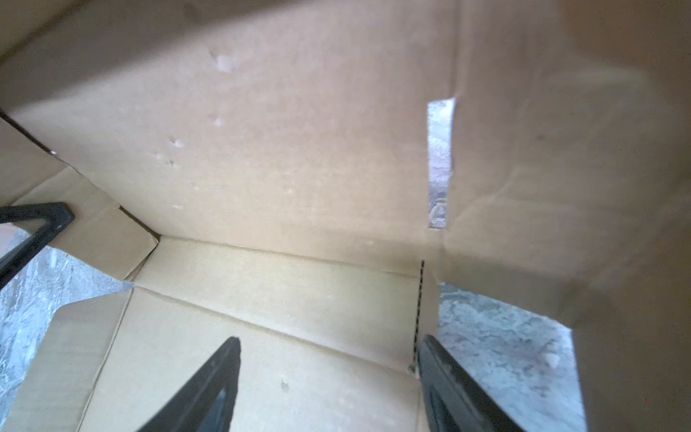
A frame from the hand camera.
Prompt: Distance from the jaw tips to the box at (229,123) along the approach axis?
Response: 4.3 cm.

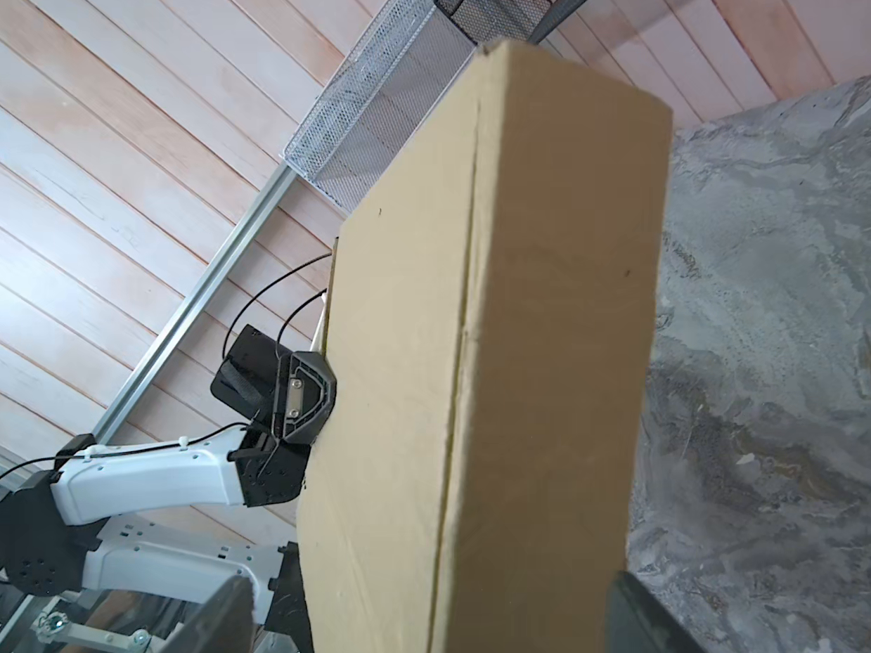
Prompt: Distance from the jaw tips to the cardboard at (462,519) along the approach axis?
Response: 1.6 cm.

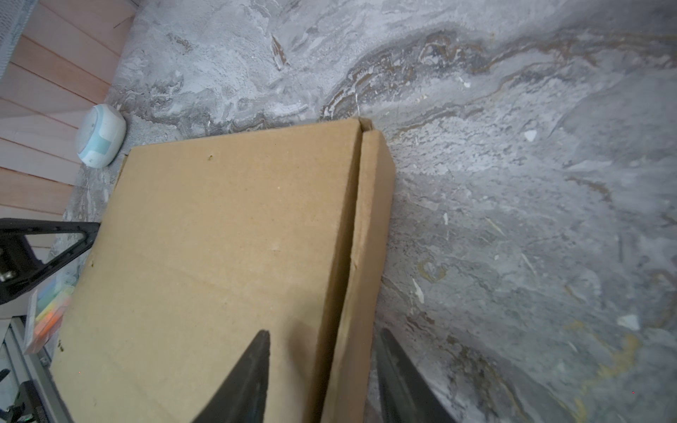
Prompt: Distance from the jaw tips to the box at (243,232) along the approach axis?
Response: 5.8 cm.

